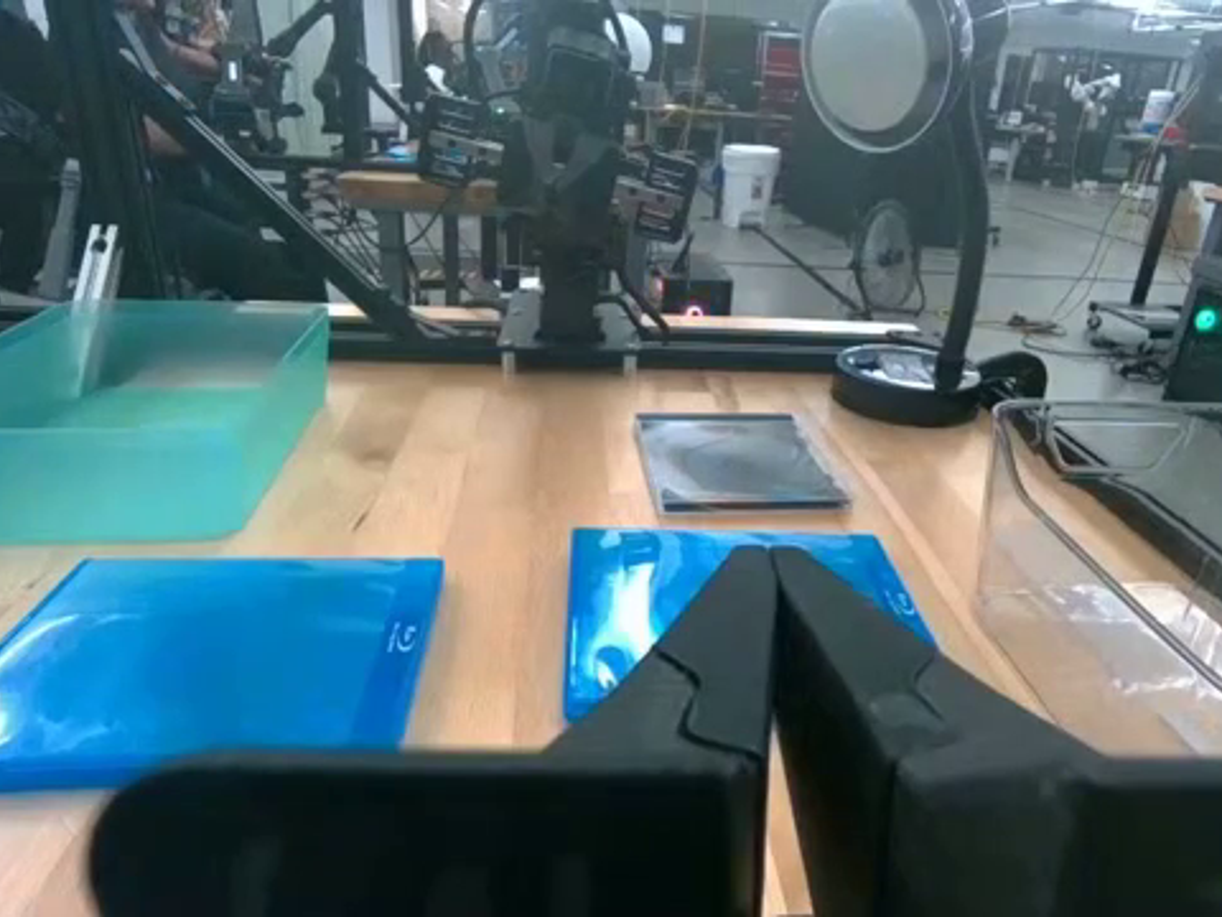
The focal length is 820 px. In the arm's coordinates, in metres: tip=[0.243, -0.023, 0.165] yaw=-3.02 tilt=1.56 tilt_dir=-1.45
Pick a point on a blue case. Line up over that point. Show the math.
Blue case: pixel (176, 658)
Spot straight below the gripper: below the picture
Gap right in the picture ≈ -0.214 m
Gap up in the picture ≈ 0.188 m
Picture right, in the arm's axes = (cos(yaw), sin(yaw)) = (cos(-3.02), sin(-3.02)) = (-0.993, -0.121)
Picture up, in the arm's axes = (-sin(yaw), cos(yaw)) = (0.121, -0.993)
Move = gap right × picture right + gap up × picture up = -0.214 × (-0.993, -0.121) + 0.188 × (0.121, -0.993) = (0.235, -0.161) m
Goal = tip + move = (0.243, -0.023) + (0.235, -0.161) = (0.478, -0.184) m
Length of the move = √(0.235² + (-0.161)²) = 0.285 m
Lined up before moving (within 0.02 m)? 0.285 ≥ 0.02, so no
